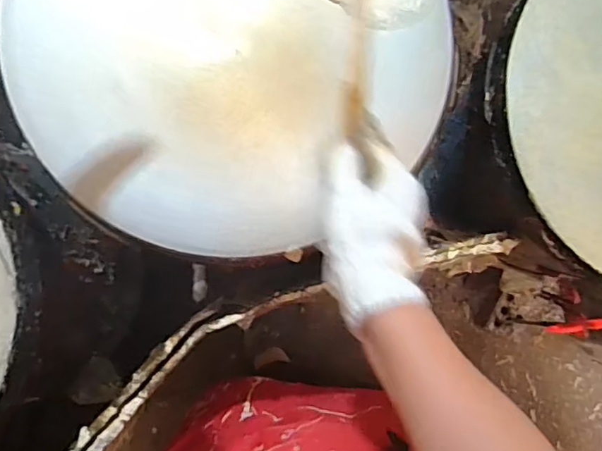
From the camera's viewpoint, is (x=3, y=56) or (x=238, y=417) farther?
(x=238, y=417)

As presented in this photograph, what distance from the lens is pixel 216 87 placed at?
0.48 meters

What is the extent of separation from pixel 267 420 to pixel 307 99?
1.364 ft

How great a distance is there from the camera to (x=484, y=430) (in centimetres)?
33.2

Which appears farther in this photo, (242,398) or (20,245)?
(242,398)

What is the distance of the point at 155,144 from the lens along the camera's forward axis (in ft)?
1.61

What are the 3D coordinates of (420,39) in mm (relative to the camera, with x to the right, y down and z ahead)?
(111, -171, 495)

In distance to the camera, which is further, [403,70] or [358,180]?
[403,70]

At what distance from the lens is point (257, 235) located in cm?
49.0

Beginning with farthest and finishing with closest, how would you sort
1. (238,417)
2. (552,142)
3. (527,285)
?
(527,285), (238,417), (552,142)

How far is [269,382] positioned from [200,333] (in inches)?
13.13

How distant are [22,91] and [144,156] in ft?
0.37

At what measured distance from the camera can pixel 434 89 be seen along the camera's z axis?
0.49 meters

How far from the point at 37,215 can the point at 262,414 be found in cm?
36.1

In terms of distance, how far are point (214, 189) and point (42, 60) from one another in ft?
0.58

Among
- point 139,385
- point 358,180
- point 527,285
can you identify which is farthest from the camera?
point 527,285

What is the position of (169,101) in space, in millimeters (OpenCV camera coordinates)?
(-110, -106, 489)

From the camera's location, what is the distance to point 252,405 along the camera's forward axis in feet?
2.50

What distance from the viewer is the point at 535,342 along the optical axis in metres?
1.36

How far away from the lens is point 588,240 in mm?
484

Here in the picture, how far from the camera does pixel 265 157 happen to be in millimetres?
486

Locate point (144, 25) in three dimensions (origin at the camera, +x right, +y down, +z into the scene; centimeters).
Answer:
(-12.9, -16.9, 48.9)

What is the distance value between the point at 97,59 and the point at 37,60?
0.162 ft
